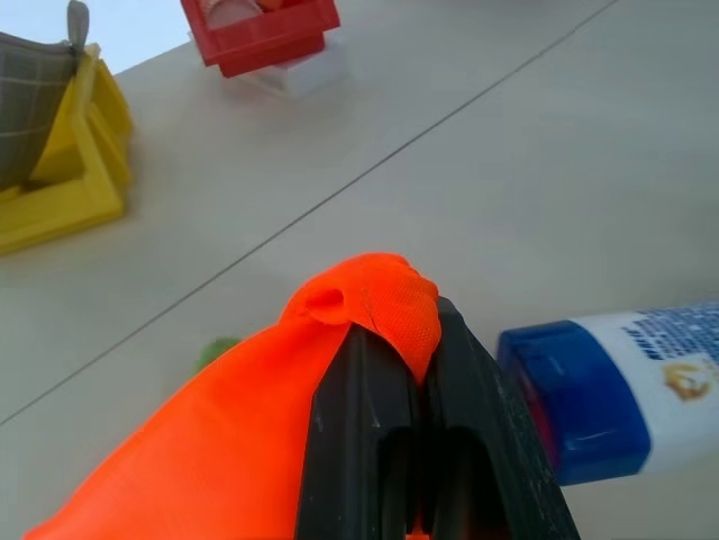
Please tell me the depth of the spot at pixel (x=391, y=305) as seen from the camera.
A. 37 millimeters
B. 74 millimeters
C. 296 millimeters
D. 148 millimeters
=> B
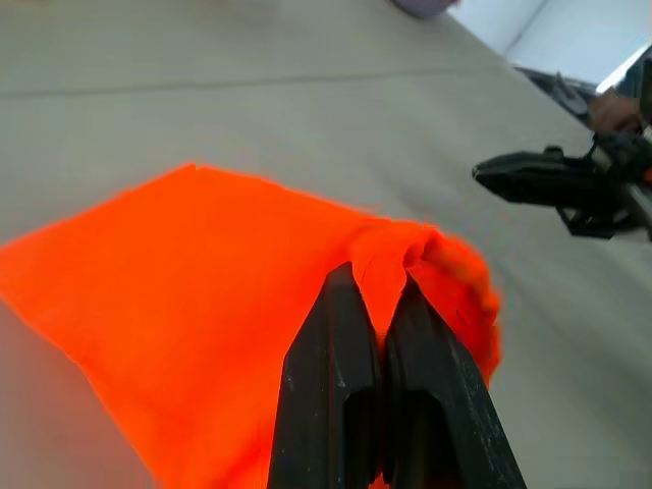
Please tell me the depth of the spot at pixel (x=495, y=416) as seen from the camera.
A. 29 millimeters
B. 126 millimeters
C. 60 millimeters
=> C
